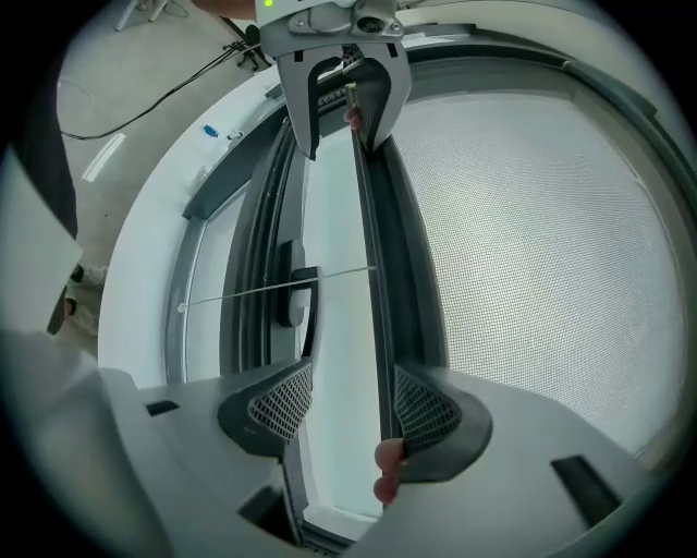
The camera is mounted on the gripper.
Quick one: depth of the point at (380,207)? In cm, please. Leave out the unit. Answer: 12.7
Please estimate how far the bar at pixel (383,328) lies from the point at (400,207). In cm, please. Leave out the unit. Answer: 9.3
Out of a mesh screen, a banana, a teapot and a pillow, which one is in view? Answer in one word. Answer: Screen
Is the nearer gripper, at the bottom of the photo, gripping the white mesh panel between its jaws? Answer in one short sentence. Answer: No, the mesh panel is off to the right of its jaws.
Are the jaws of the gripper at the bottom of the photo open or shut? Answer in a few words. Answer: They are open.
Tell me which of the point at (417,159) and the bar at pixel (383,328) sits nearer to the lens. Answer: bar at pixel (383,328)
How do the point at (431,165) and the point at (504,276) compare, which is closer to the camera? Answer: point at (504,276)
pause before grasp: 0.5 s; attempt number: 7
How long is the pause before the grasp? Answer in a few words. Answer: 0.5 s
